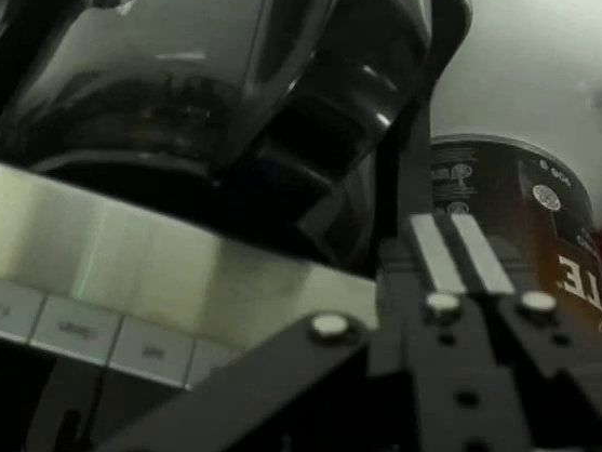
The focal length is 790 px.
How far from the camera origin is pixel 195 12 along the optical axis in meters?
0.30

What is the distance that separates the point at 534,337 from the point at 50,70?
8.77 inches

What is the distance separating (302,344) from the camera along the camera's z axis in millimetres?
119

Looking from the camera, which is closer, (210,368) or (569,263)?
(210,368)

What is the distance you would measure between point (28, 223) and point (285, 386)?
4.05 inches

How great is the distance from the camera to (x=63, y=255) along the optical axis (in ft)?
0.60

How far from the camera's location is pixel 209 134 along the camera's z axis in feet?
0.86

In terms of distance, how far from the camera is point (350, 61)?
0.22 metres

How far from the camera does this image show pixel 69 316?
6.79 inches

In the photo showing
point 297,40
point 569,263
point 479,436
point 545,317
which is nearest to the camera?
point 479,436

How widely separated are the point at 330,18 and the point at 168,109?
7.5cm

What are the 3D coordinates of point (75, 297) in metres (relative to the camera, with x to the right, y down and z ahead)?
(-0.050, 0.016, 0.178)

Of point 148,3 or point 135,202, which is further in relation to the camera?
point 148,3

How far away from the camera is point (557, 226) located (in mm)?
437

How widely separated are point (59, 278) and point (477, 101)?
33.1cm

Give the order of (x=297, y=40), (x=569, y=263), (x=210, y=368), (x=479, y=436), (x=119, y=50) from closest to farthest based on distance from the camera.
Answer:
(x=479, y=436) < (x=210, y=368) < (x=297, y=40) < (x=119, y=50) < (x=569, y=263)

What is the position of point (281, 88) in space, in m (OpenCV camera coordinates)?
(-0.006, -0.039, 0.221)

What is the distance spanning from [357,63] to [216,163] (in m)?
0.05

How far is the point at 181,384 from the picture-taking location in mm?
170

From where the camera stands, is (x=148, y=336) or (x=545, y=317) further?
(x=148, y=336)

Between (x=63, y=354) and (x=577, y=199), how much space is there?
0.38 meters

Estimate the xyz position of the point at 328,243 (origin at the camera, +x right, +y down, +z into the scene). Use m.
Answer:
(0.009, 0.006, 0.254)

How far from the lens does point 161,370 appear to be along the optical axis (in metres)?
0.17
